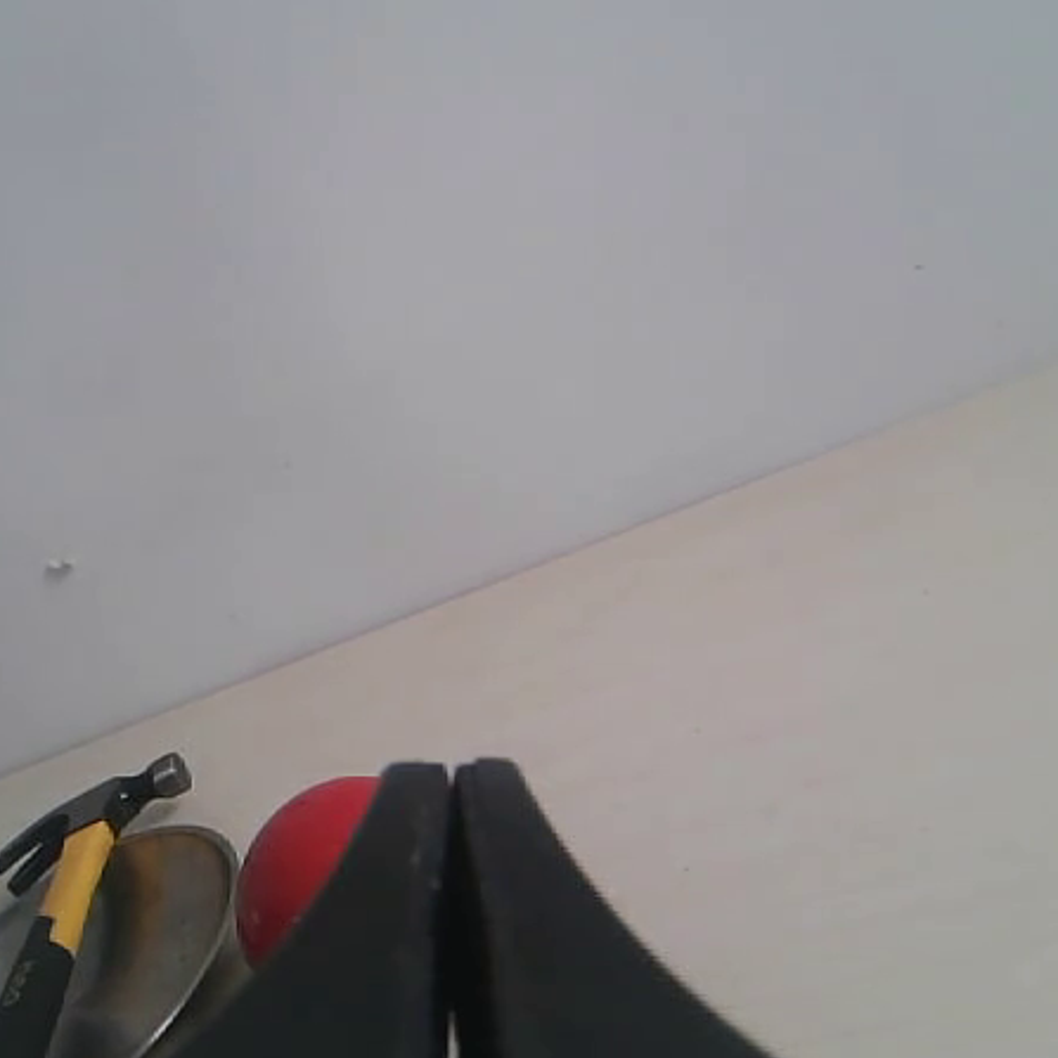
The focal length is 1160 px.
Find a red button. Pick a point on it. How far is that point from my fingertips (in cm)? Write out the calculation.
Where the fingertips would meet: pixel (454, 851), depth ≈ 12.0 cm
Red button: pixel (304, 865), depth ≈ 43.5 cm
Forward = object depth - fingertip depth = 43.5 - 12.0 = 31.5 cm
Right of the fingertips ≈ -5.2 cm
Down from the fingertips ≈ 9.3 cm
Distance = √(forward² + right² + down²) = √(31.5² + (-5.2)² + 9.3²) = 33.3 cm
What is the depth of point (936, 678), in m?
0.457
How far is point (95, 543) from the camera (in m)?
0.756
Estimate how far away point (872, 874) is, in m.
0.390
